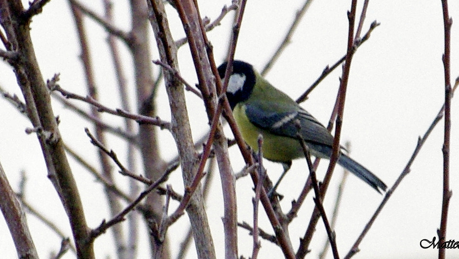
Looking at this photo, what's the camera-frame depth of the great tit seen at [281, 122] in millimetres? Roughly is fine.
697 millimetres
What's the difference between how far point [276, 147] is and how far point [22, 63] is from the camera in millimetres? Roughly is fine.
292 millimetres
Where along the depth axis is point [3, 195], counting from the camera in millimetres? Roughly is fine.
406 millimetres
